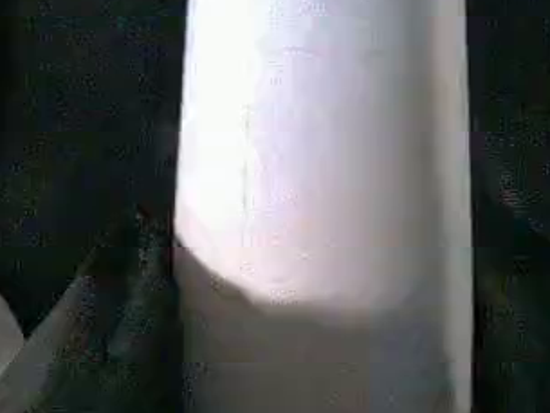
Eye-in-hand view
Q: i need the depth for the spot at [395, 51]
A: 8.7 cm.
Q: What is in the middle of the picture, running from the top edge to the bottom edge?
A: A pale, upright, panel-like object
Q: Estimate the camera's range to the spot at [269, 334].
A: 8.2 cm.
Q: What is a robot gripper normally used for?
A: It is normally used for grasping and holding objects.
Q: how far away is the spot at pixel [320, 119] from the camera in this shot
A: 8.4 cm.
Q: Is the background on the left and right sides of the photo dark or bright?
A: It is dark.
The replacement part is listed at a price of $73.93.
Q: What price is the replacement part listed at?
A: The replacement part is listed at $73.93.
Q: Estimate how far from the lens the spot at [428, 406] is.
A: 8.2 cm.
